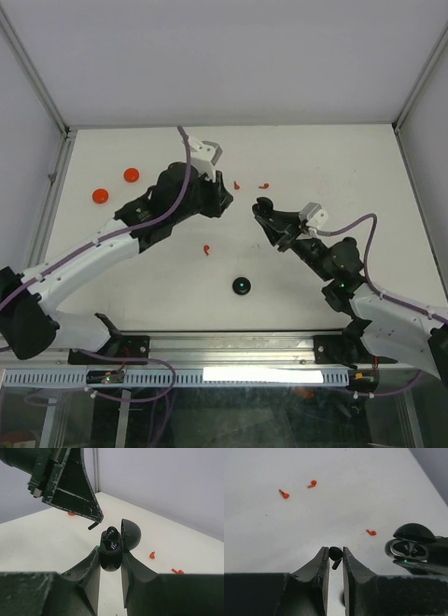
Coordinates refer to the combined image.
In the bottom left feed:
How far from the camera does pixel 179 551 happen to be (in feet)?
1.501

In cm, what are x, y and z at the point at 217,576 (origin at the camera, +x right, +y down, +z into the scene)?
(2.7, 1.1, 3.5)

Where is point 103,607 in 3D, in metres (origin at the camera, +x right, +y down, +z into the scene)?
(-0.020, 0.170, 0.307)

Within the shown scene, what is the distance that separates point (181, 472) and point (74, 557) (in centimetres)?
51.4

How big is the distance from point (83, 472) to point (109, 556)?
120mm

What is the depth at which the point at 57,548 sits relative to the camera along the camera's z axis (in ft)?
1.512

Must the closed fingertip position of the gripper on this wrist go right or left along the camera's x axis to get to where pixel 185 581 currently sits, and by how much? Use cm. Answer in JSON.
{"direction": "right", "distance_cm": 2.0}

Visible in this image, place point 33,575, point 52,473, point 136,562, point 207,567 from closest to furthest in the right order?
point 33,575, point 136,562, point 52,473, point 207,567

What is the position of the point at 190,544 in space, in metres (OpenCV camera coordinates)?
(0.281, 0.040, 0.489)

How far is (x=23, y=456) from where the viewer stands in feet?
0.499

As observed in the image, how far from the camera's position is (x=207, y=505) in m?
0.513

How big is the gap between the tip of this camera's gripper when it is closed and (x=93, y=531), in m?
0.399

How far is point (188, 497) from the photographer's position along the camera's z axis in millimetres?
550

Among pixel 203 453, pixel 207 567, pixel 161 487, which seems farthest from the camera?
pixel 161 487

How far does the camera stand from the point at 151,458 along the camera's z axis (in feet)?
1.956

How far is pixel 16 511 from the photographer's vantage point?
0.680 m

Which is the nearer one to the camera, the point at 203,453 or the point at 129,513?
the point at 203,453

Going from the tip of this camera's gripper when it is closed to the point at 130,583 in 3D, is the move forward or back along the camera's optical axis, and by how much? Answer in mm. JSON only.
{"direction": "back", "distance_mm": 77}

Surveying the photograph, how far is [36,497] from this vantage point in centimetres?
15.5

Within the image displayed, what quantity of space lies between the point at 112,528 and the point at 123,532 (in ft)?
0.062

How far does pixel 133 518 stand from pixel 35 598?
616 millimetres

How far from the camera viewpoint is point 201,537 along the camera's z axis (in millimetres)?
520

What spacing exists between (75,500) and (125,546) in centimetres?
10.5

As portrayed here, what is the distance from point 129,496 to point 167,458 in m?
0.274

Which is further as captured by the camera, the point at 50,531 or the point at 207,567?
the point at 50,531

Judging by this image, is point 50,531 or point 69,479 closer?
point 69,479

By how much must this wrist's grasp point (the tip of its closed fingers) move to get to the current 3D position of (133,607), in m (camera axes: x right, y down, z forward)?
(0.012, 0.022, -0.077)
